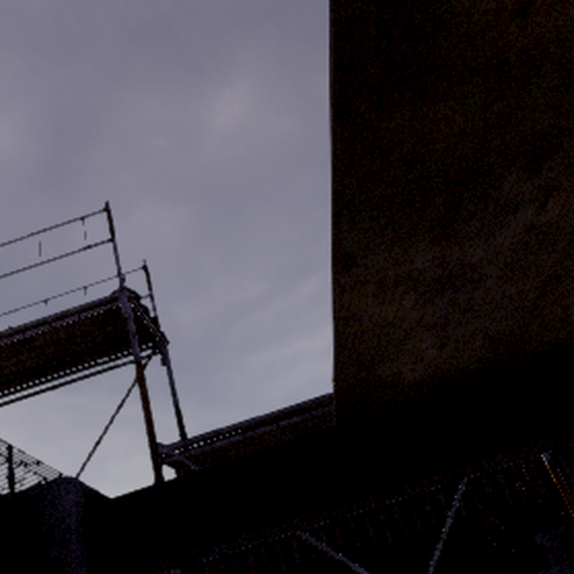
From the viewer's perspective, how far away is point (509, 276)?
2.58 meters

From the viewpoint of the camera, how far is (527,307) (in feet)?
9.48

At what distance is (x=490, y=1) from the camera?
4.63 feet

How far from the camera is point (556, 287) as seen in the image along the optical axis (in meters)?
2.79

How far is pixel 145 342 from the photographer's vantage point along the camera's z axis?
8945 mm

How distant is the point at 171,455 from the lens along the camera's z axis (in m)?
7.04

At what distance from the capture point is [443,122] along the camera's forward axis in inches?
66.9

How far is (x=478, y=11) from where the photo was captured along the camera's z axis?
1424 millimetres

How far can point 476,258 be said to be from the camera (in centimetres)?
238
